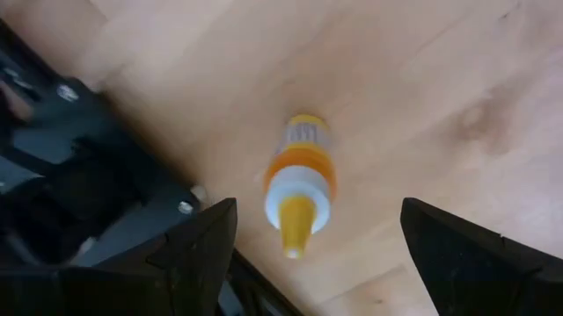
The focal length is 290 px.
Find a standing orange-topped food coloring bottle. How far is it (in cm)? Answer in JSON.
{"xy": [299, 185], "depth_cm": 11.4}
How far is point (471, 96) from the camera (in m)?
0.181
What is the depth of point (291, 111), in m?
0.196
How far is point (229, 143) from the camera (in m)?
0.209
